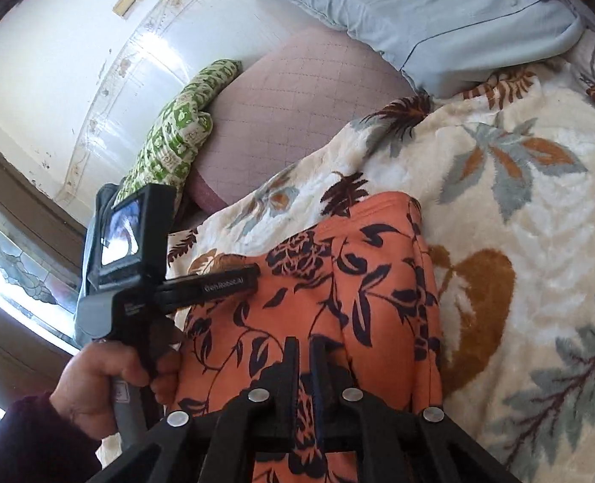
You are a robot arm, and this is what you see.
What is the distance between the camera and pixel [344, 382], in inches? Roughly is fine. Approximately 3 inches.
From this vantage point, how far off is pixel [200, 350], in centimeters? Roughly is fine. Approximately 19 centimeters.
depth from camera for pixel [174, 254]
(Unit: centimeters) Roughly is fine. Approximately 50 centimeters.
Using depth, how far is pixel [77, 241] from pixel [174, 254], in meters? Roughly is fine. Approximately 0.98 meters.
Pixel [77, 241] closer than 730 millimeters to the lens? No.
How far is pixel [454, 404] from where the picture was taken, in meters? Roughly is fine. Approximately 0.11 meters.
